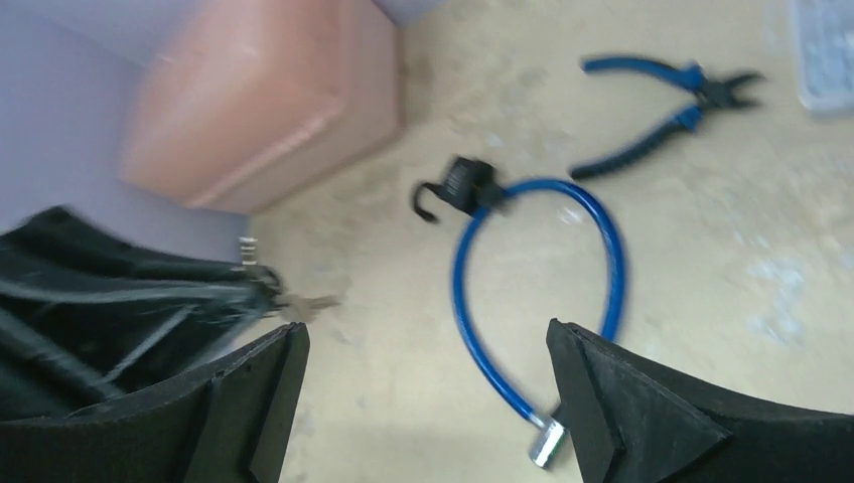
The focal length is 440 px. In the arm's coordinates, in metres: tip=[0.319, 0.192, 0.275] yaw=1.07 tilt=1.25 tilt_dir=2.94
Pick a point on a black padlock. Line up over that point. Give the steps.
Black padlock: pixel (466, 185)
Spot straight below the gripper: (657, 392)
Error right in the image ≈ -0.133 m
Error up in the image ≈ 0.210 m
Image right, in the arm's axes = (cos(yaw), sin(yaw)) = (cos(1.07), sin(1.07)) = (0.480, 0.877)
Image up, in the arm's axes = (-sin(yaw), cos(yaw)) = (-0.877, 0.480)
Move = error right × image right + error up × image up = -0.133 × (0.480, 0.877) + 0.210 × (-0.877, 0.480) = (-0.248, -0.016) m
Goal = tip + move = (0.319, 0.192) + (-0.248, -0.016) = (0.071, 0.176) m
Length of the move = √((-0.248)² + (-0.016)²) = 0.249 m
Lined up to begin with (within 0.02 m)? 0.249 ≥ 0.02, so no
